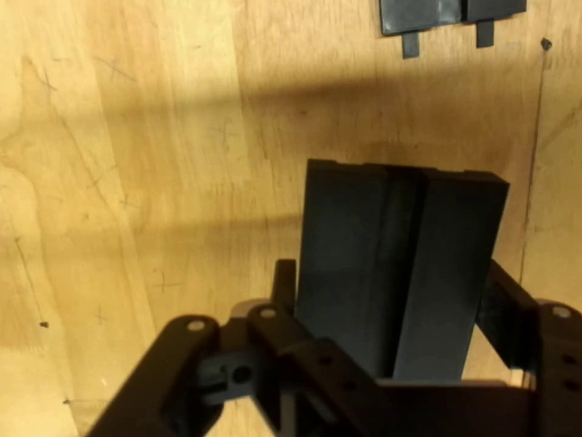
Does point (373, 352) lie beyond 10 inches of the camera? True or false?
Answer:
False
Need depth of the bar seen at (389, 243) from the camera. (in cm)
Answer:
Somewhere near 14.5 centimetres.
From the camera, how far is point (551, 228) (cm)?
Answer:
Close to 24.5 centimetres.
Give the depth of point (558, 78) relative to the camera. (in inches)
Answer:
8.6 inches from the camera.
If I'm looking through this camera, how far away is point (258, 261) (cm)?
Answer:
Looks like 27.4 centimetres.
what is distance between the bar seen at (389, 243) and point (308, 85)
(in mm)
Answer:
roughly 121 millimetres
